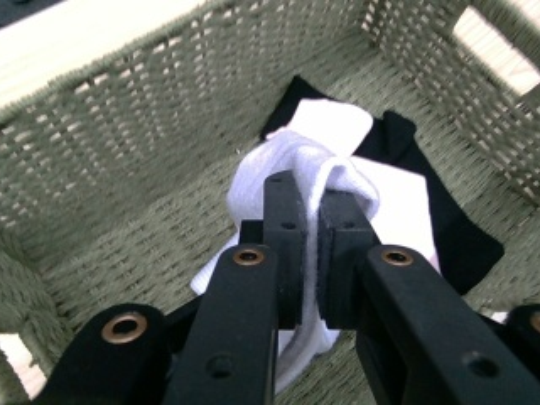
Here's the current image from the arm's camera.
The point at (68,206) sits 11.6 inches from the camera.
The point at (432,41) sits 12.6 inches from the camera.
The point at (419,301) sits 2.5 inches from the camera.
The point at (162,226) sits 11.7 inches from the camera.
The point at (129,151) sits 11.5 inches from the camera.
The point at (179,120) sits 11.9 inches from the camera.
